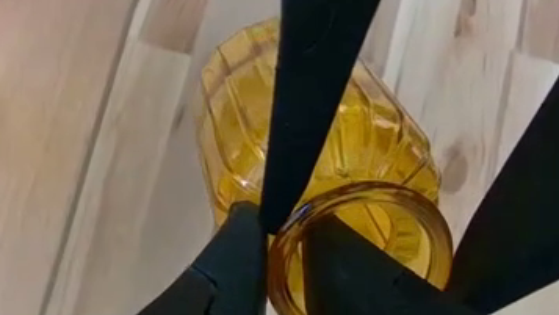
Prompt: Please compare point x=2, y=47 and point x=270, y=210 and say which is nearer to the camera. Use a full sentence.
Response: Of point x=2, y=47 and point x=270, y=210, the shallower in depth is point x=270, y=210.

Prompt: Which would the camera see as farther away: point x=152, y=41 or point x=279, y=201? Use a full sentence.
Response: As for point x=152, y=41 and point x=279, y=201, the farther away is point x=152, y=41.

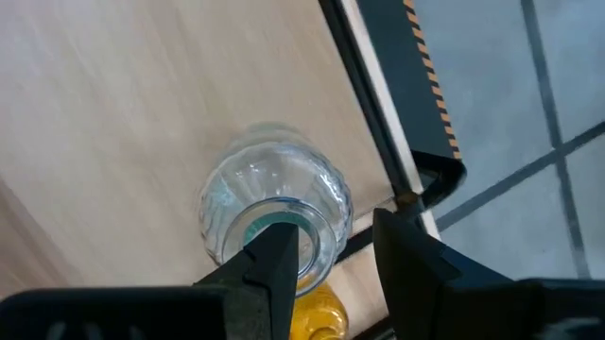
Prompt: Please compare point x=101, y=68 and point x=573, y=92 and say which is nearer to the camera. Use a full sentence.
Response: Of point x=101, y=68 and point x=573, y=92, the shallower in depth is point x=101, y=68.

Prompt: Which would the camera see as farther away: point x=274, y=166 or point x=566, y=71? Use a full sentence.
Response: As for point x=274, y=166 and point x=566, y=71, the farther away is point x=566, y=71.

